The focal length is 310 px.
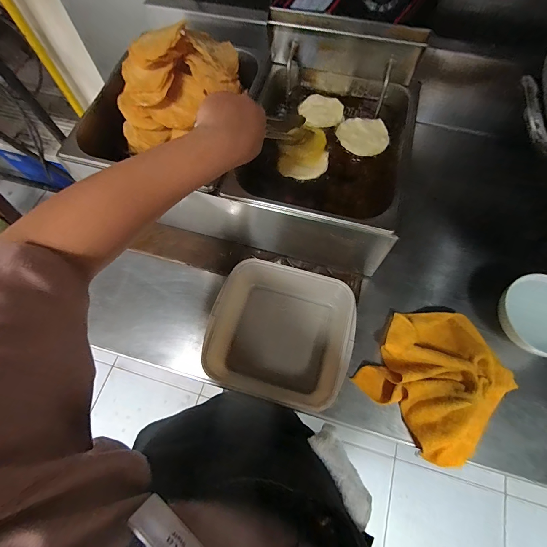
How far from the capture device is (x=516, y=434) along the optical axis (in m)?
0.498

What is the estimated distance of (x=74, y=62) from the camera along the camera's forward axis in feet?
3.323

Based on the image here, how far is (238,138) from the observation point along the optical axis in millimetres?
344

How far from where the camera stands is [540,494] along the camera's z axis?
3.765ft

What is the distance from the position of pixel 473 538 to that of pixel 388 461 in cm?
39.7

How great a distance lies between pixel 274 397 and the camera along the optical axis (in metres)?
0.452

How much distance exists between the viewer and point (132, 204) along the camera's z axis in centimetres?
27.2

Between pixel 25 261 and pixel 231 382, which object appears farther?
pixel 231 382

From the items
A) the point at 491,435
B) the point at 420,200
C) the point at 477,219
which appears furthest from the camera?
the point at 420,200

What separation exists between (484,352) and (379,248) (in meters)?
0.225

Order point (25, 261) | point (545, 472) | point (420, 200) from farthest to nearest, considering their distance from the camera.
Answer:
point (420, 200)
point (545, 472)
point (25, 261)

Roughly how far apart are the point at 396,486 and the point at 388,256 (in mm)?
973

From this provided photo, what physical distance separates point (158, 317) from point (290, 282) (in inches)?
9.42

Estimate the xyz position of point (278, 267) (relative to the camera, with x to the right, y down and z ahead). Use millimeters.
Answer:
(8, -9, 517)

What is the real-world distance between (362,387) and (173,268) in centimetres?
38.4

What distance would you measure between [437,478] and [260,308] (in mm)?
1177

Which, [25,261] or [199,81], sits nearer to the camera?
[25,261]

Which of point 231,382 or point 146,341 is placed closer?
point 231,382

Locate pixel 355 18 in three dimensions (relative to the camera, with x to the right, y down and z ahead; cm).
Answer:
(12.5, -39.0, 48.0)

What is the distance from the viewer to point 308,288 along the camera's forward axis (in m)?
0.527

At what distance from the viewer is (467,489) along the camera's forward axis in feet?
3.936

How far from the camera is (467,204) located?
0.668 metres

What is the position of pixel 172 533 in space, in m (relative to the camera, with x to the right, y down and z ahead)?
(-0.054, 0.139, 0.167)
